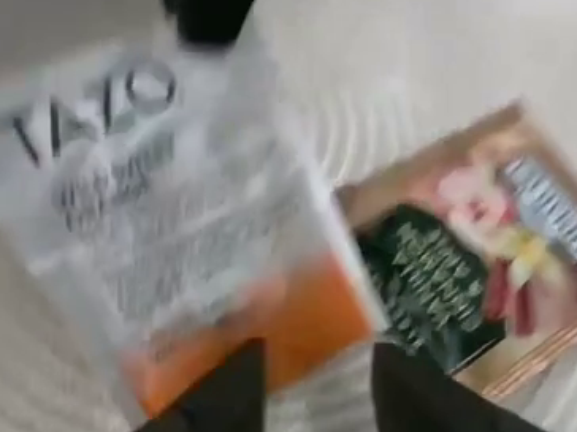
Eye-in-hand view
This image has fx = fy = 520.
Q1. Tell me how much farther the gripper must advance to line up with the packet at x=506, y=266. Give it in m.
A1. Roughly 0.031 m ahead of the tips.

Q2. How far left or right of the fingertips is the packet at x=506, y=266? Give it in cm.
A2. For the packet at x=506, y=266: 4.8 cm to the right.

